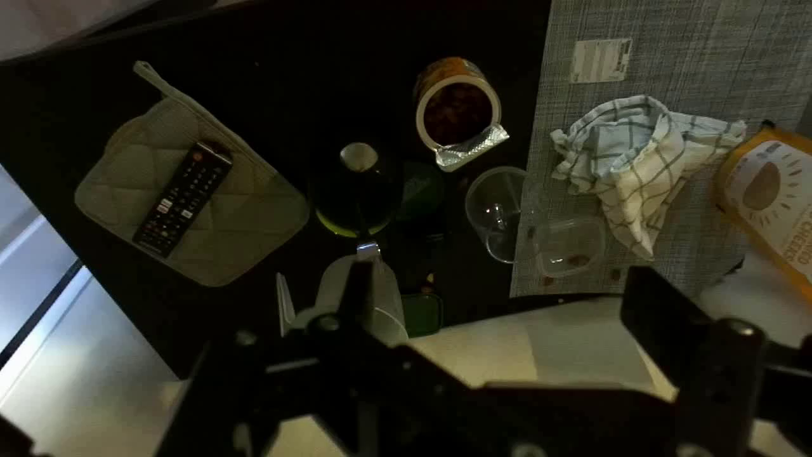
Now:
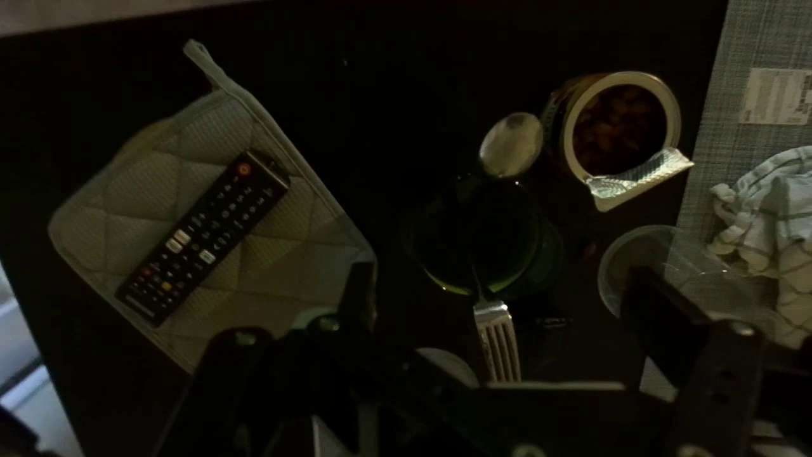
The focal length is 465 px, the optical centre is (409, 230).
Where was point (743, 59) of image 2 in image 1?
[569, 36]
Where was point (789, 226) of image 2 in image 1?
[596, 164]
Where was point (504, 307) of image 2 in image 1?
[376, 244]
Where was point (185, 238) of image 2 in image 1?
[169, 204]
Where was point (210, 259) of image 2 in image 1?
[189, 215]
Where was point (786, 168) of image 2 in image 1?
[604, 116]
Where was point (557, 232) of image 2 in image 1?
[437, 173]
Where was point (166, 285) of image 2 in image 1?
[164, 233]
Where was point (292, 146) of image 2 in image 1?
[230, 132]
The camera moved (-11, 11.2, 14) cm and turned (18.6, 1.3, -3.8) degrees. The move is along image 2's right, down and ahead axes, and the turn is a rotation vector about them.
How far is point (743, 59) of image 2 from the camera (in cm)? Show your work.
Match in image 1: (569, 36)
Lens distortion: small
Without the rotation = (569, 36) rotated by (-18.6, -1.3, 3.8) degrees = (553, 207)
Shift in x = 553 - 743 = -190 px
Pixels from centre = 553 - 409 = 144 px
Depth = (focal length × move right - pixels from centre × move ahead) / shift = (465 × (-11) - 144 × 14) / (-190) = (-5115 - 2016) / (-190) = -7131 / (-190) = 37.5 cm
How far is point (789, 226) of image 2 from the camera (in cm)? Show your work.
Match in image 1: (596, 164)
Lens distortion: small
Without the rotation = (596, 164) rotated by (-18.6, -1.3, 3.8) degrees = (585, 329)
Shift in x = 585 - 789 = -204 px
Pixels from centre = 585 - 409 = 176 px
Depth = (focal length × move right - pixels from centre × move ahead) / shift = (465 × (-11) - 176 × 14) / (-204) = (-5115 - 2464) / (-204) = -7579 / (-204) = 37.2 cm
